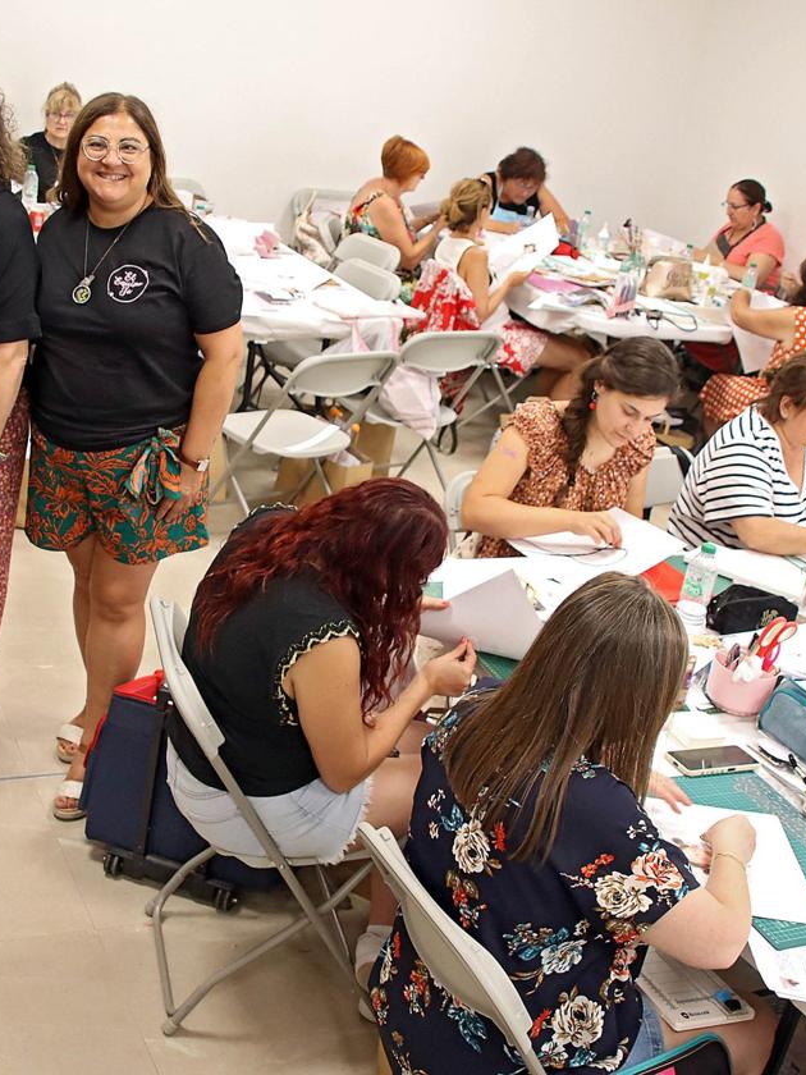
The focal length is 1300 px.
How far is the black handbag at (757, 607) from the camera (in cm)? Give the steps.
Edges: (705, 617), (798, 606)
True size across the line of sight ≈ 22.3 cm
Apparent size = √((798 − 705)² + (617 − 606)²) = 94 px
Depth = focal length × true size / apparent size = 1300 × 22.3 / 94 = 308.4 cm
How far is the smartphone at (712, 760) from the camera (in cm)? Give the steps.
Edges: (671, 764), (753, 756)
True size across the line of sight ≈ 16.7 cm
Apparent size = √((753 − 671)² + (764 − 756)²) = 82 px
Depth = focal length × true size / apparent size = 1300 × 16.7 / 82 = 264.8 cm
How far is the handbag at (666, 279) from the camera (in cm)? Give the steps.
Edges: (640, 287), (691, 287)
True size across the line of sight ≈ 27.0 cm
Apparent size = 691 − 640 = 51 px
Depth = focal length × true size / apparent size = 1300 × 27.0 / 51 = 688.2 cm
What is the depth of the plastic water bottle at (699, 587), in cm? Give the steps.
Edges: (708, 542), (689, 632)
True size across the line of sight ≈ 22.9 cm
Apparent size = √((708 − 689)² + (632 − 542)²) = 92 px
Depth = focal length × true size / apparent size = 1300 × 22.9 / 92 = 323.6 cm
